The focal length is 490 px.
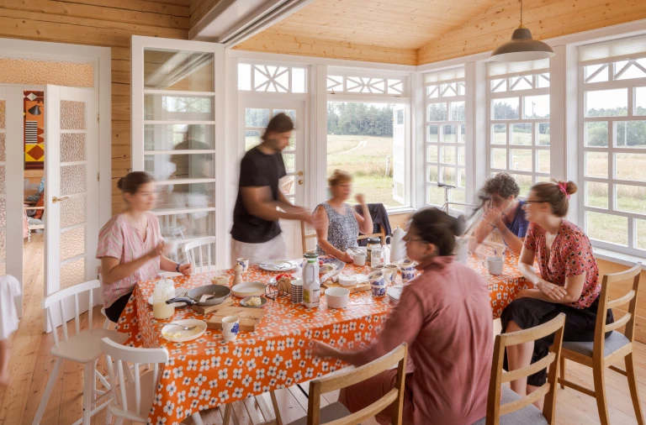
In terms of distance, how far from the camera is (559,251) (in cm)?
239

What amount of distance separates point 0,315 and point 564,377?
116 inches

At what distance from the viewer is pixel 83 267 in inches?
169

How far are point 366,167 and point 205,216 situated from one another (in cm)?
239

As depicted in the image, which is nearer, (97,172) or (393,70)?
(97,172)

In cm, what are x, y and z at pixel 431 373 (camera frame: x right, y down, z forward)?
(37, 54, 166)

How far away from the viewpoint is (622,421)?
257 cm

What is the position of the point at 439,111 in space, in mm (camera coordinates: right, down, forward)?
(1389, -1208, 5879)

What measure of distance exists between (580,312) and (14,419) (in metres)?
2.98

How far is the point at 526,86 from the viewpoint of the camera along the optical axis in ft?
15.6

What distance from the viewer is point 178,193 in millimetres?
4363

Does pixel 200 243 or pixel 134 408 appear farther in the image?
pixel 200 243

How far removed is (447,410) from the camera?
1662mm

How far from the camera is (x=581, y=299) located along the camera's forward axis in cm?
242

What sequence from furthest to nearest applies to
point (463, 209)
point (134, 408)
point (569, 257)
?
point (463, 209), point (569, 257), point (134, 408)

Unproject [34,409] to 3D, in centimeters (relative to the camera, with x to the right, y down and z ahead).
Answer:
(-160, 109, 274)

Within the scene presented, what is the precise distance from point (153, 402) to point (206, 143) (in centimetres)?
310

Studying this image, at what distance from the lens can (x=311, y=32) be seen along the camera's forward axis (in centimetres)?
511

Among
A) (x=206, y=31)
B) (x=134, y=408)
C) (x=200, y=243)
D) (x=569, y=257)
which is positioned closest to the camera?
(x=134, y=408)

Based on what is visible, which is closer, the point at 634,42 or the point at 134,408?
the point at 134,408

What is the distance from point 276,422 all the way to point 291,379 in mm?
531

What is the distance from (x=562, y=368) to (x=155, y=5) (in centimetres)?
421

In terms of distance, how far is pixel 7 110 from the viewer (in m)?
3.92
